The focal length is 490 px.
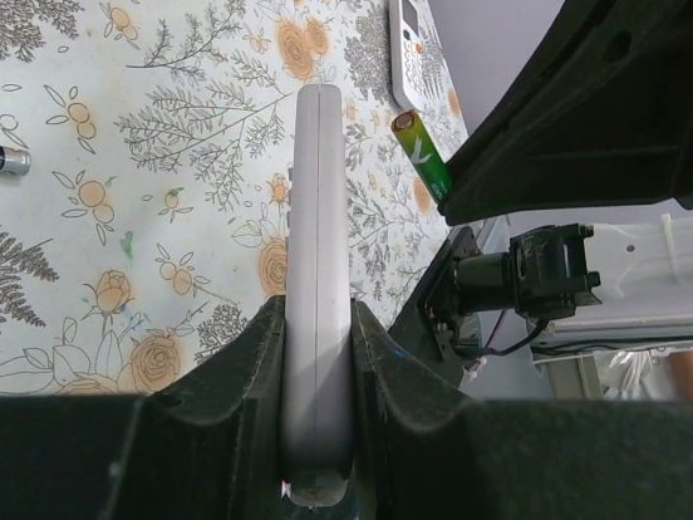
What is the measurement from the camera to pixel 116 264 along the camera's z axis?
0.216 m

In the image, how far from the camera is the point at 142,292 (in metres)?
0.225

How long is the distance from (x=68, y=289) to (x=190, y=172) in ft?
0.302

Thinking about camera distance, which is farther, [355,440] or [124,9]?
[124,9]

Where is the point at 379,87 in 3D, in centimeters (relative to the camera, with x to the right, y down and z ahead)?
(3.2, -16.9, 48.0)

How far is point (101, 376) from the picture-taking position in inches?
7.98

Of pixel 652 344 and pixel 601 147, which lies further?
pixel 652 344

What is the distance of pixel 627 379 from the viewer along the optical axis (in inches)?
56.33

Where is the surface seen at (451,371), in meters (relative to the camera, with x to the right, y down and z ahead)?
(0.109, 0.116, 0.522)

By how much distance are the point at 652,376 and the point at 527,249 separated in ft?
3.812

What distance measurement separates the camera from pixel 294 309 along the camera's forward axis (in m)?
0.118

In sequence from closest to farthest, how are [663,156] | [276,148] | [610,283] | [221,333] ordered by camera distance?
[663,156]
[221,333]
[276,148]
[610,283]

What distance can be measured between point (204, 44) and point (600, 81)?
221 millimetres

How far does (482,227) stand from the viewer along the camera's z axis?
0.693 meters

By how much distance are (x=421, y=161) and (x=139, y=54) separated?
16.4 centimetres

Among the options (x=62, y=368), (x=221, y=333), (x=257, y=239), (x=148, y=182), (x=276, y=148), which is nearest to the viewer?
(x=62, y=368)

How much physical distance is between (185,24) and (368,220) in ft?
0.690

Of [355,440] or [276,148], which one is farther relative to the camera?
[276,148]

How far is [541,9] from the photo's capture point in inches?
25.48

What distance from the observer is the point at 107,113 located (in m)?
0.222

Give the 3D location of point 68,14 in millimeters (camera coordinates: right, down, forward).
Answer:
(-125, -111, 212)

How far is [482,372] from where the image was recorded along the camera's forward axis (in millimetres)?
610

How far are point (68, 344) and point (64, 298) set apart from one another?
0.062 feet
